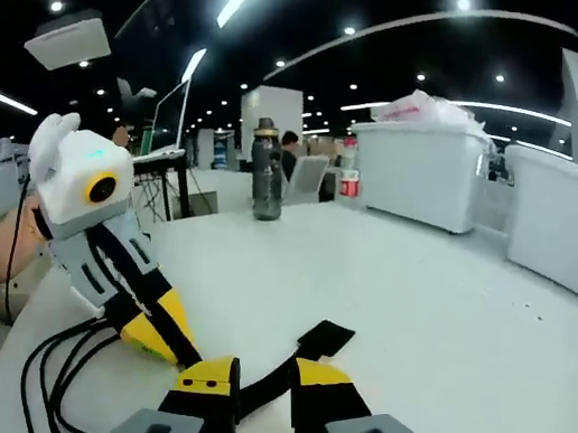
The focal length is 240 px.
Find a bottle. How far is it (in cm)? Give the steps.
Position in the image: (266, 144)
Endpoints: (253, 169), (281, 168)
Size in the image = √((281 - 253)² + (169 - 168)²) = 28 px
Actual size ≈ 6.5 cm
Distance = focal length × actual size / size in the image = 240 × 6.5 / 28 = 55.7 cm
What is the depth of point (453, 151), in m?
0.403
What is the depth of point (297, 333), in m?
0.198
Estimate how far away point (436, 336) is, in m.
0.174
